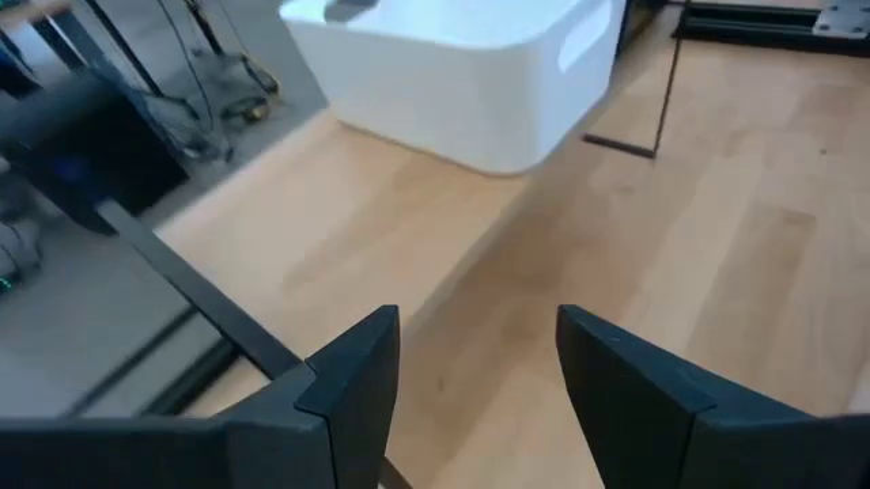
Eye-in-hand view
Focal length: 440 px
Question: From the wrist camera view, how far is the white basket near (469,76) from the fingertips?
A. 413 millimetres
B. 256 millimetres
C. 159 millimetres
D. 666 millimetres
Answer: C.

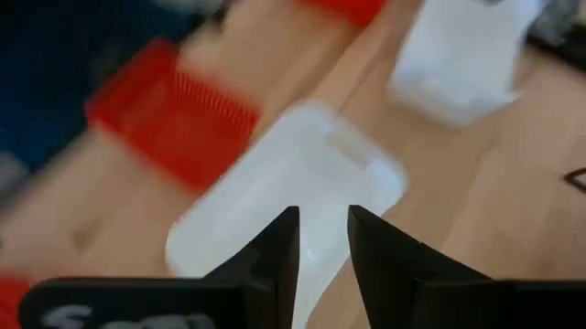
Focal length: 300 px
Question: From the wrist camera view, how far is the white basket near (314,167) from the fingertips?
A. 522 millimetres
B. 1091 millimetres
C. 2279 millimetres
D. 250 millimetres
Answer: D.

